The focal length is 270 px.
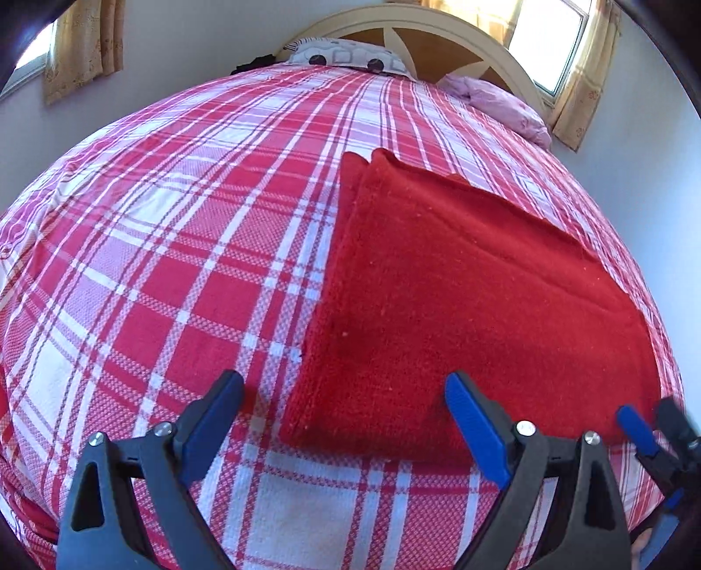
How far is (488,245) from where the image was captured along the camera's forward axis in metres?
0.182

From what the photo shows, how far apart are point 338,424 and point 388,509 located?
49mm

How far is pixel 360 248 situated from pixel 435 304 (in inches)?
1.92

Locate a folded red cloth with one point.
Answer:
(460, 298)

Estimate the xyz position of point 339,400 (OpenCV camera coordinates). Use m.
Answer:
(-0.001, 0.041, 0.104)

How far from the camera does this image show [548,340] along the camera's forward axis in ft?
0.463

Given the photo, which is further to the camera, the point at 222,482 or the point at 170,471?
the point at 222,482

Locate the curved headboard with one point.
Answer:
(438, 39)

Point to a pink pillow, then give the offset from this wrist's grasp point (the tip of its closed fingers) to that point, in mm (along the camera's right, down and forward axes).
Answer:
(503,102), offset (768, -970, 713)

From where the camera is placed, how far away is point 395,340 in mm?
121

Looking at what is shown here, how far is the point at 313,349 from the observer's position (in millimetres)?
109

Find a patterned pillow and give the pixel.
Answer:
[345, 55]

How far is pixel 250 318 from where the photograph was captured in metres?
0.134

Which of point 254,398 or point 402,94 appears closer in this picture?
point 254,398

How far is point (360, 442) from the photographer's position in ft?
0.329

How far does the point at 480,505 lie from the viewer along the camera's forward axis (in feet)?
0.306

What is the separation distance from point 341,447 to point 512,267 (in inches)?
6.76

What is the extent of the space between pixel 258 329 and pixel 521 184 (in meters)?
0.492

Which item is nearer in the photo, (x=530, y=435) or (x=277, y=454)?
(x=530, y=435)

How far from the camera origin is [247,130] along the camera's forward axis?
0.277m

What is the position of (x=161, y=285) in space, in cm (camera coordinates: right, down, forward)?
(-10.8, -0.8, 13.3)
